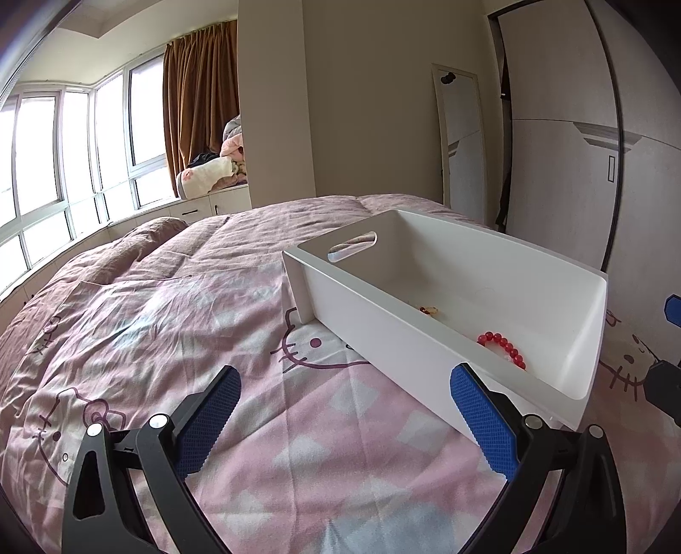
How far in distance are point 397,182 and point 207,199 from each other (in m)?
1.314

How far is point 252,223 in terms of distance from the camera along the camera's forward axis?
73.7 cm

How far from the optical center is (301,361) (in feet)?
0.873

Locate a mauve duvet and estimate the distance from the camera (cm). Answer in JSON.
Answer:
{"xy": [170, 247], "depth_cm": 58.8}

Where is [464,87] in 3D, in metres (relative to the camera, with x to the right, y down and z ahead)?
(0.838, -1.428, 1.237)

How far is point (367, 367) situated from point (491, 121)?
6.648 ft

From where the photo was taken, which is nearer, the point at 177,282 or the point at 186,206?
the point at 177,282

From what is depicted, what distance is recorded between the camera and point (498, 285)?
26.1cm

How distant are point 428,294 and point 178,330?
342 mm

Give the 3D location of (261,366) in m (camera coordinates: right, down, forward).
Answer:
(-0.088, 0.078, 0.267)

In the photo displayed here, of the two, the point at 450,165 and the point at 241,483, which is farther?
the point at 450,165

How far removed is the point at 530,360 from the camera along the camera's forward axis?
0.707ft

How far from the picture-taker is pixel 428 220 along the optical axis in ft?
1.013

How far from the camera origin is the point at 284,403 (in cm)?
22.4

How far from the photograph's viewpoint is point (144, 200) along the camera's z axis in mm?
2003

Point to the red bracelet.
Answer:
(506, 346)

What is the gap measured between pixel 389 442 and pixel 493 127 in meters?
2.086

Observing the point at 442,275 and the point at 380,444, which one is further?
the point at 442,275

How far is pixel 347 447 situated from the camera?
0.179m
